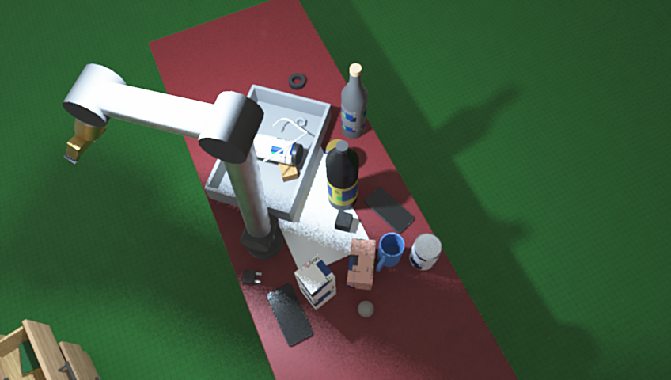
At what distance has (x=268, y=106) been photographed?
1544mm

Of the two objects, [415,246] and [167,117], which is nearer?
[167,117]

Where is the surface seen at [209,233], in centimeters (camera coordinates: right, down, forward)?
(-59.3, 20.6, 220.5)

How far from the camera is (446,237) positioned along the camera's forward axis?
218.1 cm

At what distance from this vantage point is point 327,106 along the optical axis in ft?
4.771

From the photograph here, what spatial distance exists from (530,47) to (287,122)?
1.769m

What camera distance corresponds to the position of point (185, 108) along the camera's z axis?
77.5 centimetres

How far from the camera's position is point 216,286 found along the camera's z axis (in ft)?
6.897

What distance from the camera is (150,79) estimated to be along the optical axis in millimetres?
2580

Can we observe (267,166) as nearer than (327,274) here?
No

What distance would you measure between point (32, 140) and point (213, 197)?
5.291 feet

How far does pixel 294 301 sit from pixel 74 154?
0.646 m

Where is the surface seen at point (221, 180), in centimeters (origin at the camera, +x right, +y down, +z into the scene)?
(-34.7, -3.0, 143.4)

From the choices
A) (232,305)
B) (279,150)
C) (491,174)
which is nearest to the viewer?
(279,150)

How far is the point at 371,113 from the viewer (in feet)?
8.093

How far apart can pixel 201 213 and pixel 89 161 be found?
67.0 cm

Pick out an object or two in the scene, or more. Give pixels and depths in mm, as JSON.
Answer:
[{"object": "jar", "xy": [277, 145], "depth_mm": 1359}, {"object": "phone", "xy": [389, 210], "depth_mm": 1383}, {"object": "mug", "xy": [391, 248], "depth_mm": 1340}, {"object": "box", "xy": [316, 282], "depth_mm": 1102}]

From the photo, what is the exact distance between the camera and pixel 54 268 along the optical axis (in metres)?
2.147
